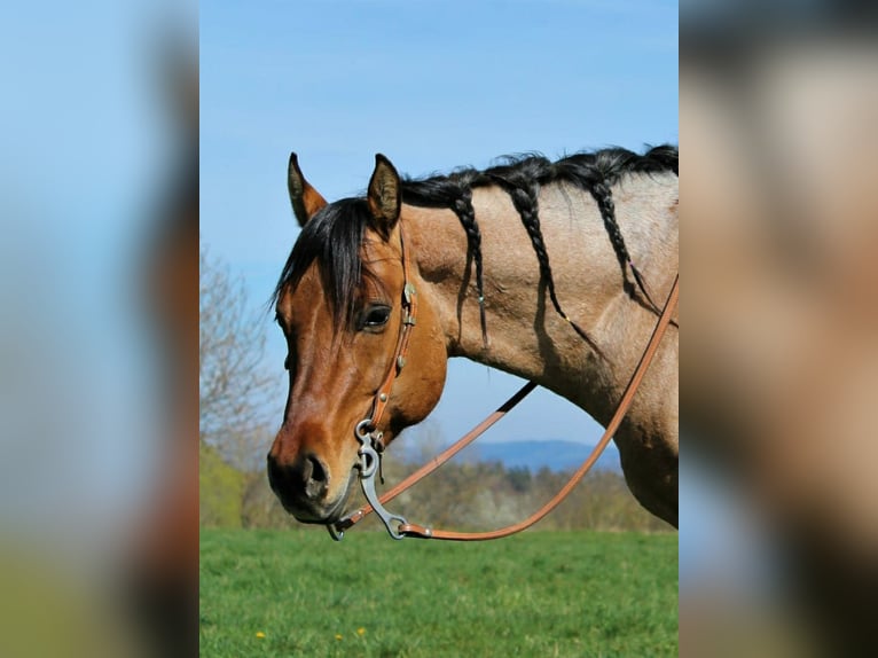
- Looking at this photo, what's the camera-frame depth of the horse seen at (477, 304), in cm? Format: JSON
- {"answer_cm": 282.6}
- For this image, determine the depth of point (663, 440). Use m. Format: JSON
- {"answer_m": 2.765}
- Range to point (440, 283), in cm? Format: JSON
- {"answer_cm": 282.0}
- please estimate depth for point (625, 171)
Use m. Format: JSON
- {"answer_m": 2.903}
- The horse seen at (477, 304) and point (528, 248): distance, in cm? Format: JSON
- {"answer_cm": 14.4}
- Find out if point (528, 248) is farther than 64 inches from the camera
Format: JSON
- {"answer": true}
